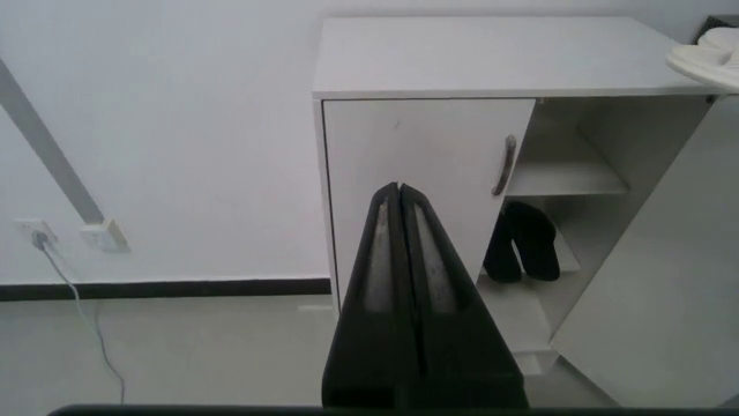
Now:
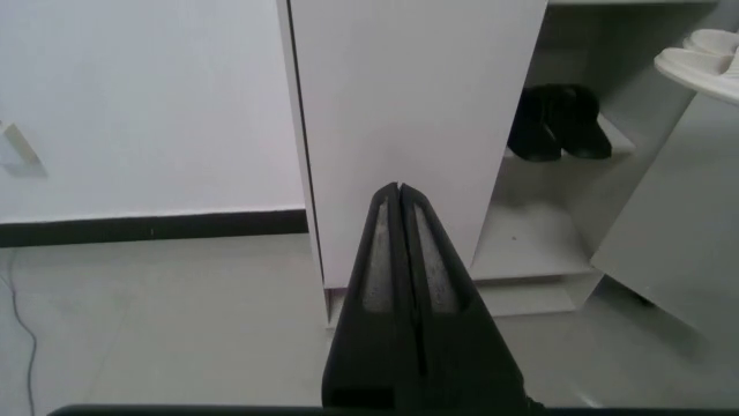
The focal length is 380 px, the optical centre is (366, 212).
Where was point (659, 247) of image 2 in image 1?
[593, 345]
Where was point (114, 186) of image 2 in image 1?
[180, 259]
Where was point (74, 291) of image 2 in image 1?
[147, 339]
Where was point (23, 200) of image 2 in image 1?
[110, 267]
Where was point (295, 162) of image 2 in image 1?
[322, 247]
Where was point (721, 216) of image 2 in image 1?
[629, 335]
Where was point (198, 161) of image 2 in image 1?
[247, 244]
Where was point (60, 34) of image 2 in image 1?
[158, 168]
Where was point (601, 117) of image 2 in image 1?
[556, 240]
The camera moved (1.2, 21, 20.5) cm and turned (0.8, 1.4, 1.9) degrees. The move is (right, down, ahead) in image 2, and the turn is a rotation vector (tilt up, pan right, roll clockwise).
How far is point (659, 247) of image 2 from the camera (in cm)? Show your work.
In image 1: (593, 345)
Lens distortion: small
Without the rotation = (593, 345) rotated by (-0.8, -1.4, -1.9) degrees = (586, 342)
Parallax in y = 342 - 247 = 95 px
Pixels from centre = 342 - 212 = 130 px
Depth = (focal length × move down - pixels from centre × move ahead) / parallax = (380 × 21 - 130 × 20.5) / 95 = (7980 - 2665) / 95 = 5315 / 95 = 55.9 cm
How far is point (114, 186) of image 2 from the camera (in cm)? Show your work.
In image 1: (180, 259)
Lens distortion: small
Without the rotation = (180, 259) rotated by (-0.8, -1.4, -1.9) degrees = (170, 271)
Parallax in y = 271 - 186 = 85 px
Pixels from centre = 271 - 212 = 59 px
Depth = (focal length × move down - pixels from centre × move ahead) / parallax = (380 × 21 - 59 × 20.5) / 85 = (7980 - 1209.5) / 85 = 6770.5 / 85 = 79.7 cm
